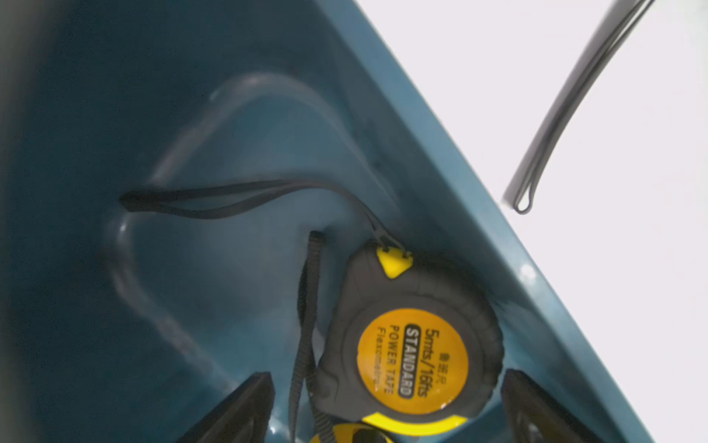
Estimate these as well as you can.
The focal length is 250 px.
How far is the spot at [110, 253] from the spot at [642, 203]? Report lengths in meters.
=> about 0.252 m
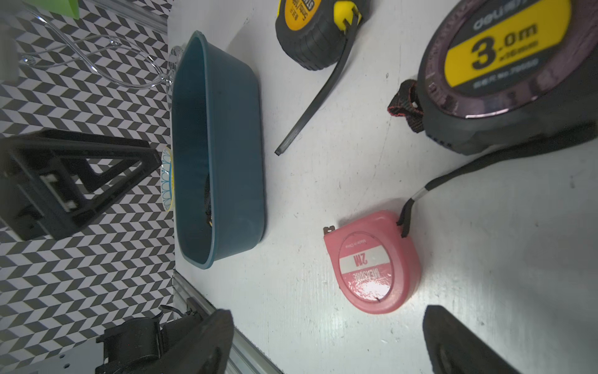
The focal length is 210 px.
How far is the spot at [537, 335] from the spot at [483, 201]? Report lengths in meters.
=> about 0.060 m
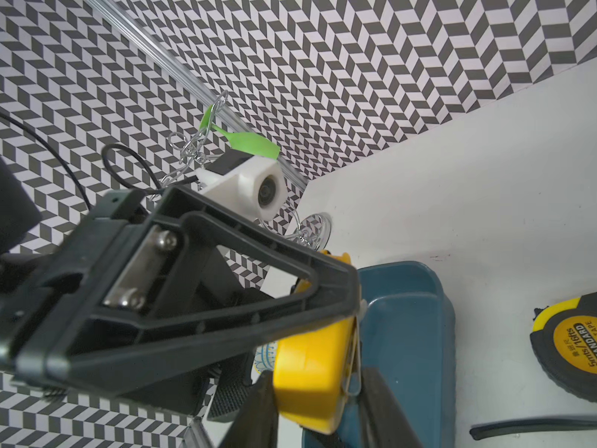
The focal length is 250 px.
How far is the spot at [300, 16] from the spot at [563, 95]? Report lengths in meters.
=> about 0.416 m
